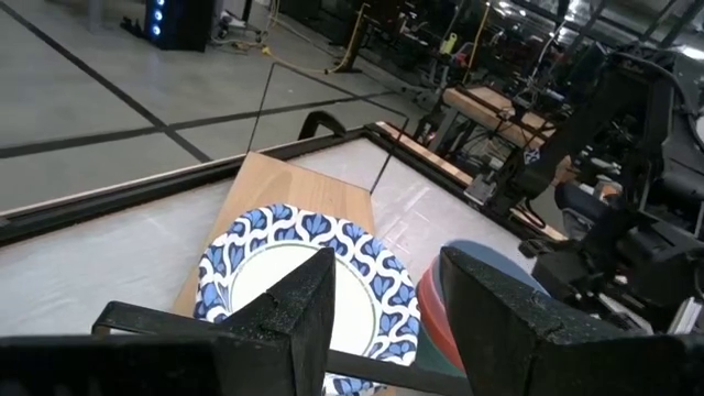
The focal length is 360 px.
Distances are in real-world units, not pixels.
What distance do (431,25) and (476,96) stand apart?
3.301 feet

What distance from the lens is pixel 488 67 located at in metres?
2.251

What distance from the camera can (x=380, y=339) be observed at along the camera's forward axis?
1.005 ft

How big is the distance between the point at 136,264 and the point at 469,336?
37.8 cm

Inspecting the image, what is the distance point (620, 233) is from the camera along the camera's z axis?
0.418 m

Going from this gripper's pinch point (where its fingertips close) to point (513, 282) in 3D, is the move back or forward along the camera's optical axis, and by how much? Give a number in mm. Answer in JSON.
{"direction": "back", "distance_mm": 30}

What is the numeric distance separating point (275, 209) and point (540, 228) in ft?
1.861

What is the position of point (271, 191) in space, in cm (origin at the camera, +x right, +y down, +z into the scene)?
(-10.9, -1.3, 45.9)

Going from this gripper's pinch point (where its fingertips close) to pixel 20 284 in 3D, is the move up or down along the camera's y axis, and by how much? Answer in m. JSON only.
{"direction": "down", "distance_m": 0.052}

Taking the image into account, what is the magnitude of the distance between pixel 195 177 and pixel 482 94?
134.6 centimetres

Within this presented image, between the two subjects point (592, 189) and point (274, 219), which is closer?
point (274, 219)

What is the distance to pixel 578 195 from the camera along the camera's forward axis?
1.496 m

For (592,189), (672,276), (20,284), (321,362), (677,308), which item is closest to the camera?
(321,362)

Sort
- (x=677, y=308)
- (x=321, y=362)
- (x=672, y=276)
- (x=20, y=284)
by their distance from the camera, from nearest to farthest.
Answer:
1. (x=321, y=362)
2. (x=20, y=284)
3. (x=672, y=276)
4. (x=677, y=308)

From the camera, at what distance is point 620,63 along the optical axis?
525 mm

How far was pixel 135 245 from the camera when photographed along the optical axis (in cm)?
38.1

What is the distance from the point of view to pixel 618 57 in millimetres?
526

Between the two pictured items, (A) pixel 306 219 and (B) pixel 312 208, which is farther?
(B) pixel 312 208

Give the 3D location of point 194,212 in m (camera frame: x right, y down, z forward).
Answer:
(-0.208, 0.014, 0.456)

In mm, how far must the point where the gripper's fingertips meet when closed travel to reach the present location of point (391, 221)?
479

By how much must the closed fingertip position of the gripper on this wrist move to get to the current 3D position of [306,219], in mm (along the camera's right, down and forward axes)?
(-60, -2, 249)

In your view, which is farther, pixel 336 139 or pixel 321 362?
pixel 336 139

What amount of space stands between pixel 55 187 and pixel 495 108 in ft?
5.385

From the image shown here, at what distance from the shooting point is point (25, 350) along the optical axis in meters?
0.034

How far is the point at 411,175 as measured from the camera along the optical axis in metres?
0.752

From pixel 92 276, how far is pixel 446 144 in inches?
56.65

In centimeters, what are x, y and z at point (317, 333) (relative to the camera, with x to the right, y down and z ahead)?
(-0.8, 2.8, 7.6)
